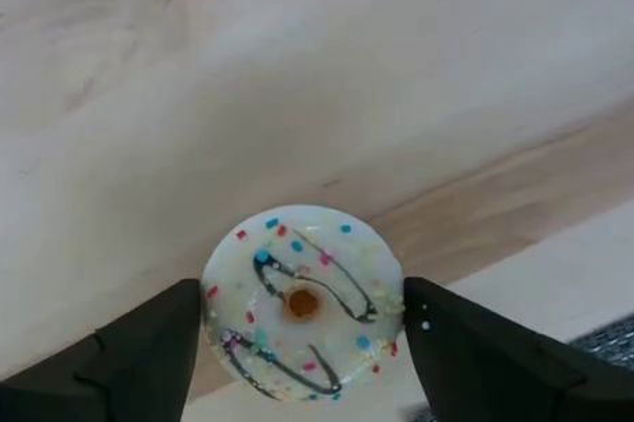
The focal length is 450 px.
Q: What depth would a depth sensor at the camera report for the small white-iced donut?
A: 10.2 cm
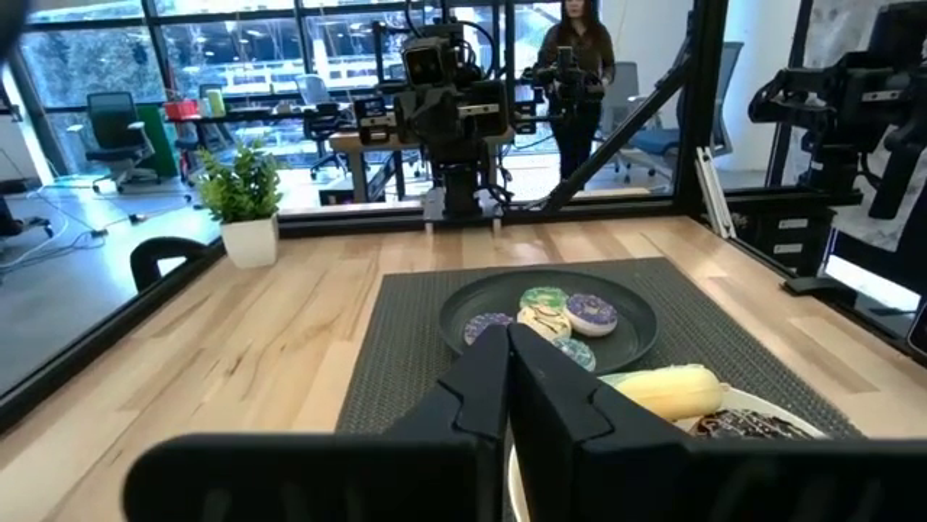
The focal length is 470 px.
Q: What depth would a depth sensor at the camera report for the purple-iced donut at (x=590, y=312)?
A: 42.9 cm
